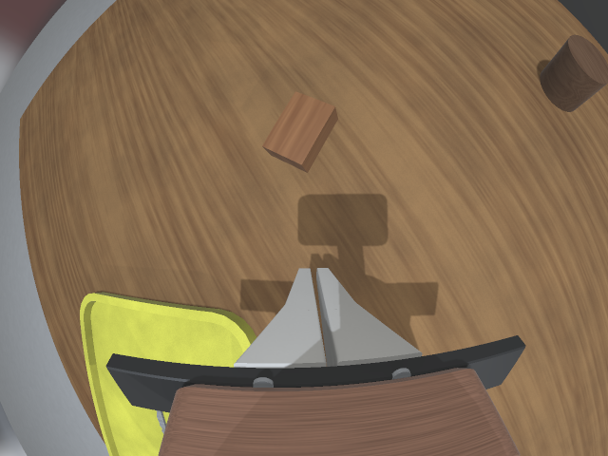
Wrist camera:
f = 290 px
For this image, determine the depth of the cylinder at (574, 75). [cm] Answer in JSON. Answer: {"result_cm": 11.3}
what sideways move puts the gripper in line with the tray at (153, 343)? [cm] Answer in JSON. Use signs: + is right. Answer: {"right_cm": -12.5}
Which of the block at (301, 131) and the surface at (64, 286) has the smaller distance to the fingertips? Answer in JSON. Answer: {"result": "block at (301, 131)"}
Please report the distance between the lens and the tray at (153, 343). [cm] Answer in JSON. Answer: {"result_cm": 19.8}
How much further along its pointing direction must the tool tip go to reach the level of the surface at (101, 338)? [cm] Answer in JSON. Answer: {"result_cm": 5.6}
